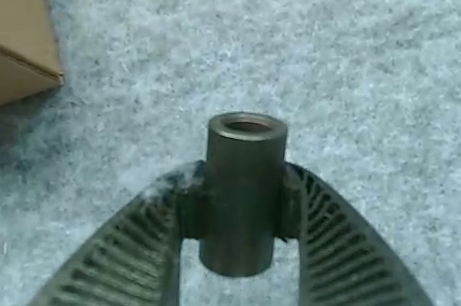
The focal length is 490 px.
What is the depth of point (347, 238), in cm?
9.6
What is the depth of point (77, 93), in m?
0.176
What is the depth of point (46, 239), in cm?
16.3
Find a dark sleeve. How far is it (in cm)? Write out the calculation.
Position in the image: (243, 190)
Edge pixels: (205, 190), (283, 200)
Apparent span = √((283 − 205)² + (200 − 190)²) = 79 px
Actual span ≈ 1.9 cm
Depth = focal length × actual span ÷ apparent span = 490 × 1.9 ÷ 79 = 11.8 cm
